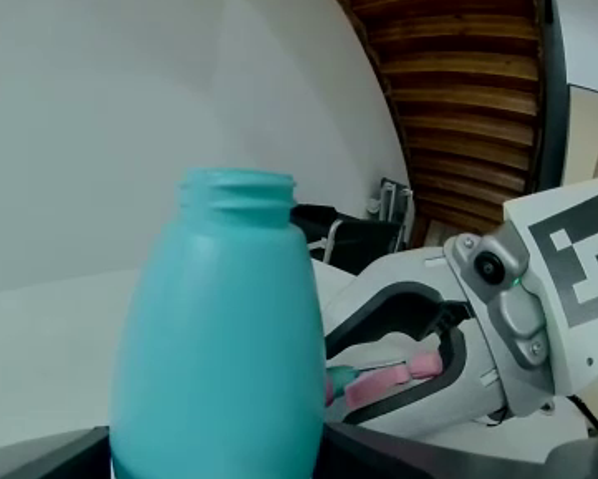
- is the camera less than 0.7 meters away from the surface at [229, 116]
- Nope
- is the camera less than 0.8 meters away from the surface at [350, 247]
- Nope
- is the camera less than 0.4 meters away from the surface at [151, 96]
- Nope
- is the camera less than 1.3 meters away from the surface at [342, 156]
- Nope
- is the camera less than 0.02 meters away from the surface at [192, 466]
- Nope
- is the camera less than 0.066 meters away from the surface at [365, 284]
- Nope
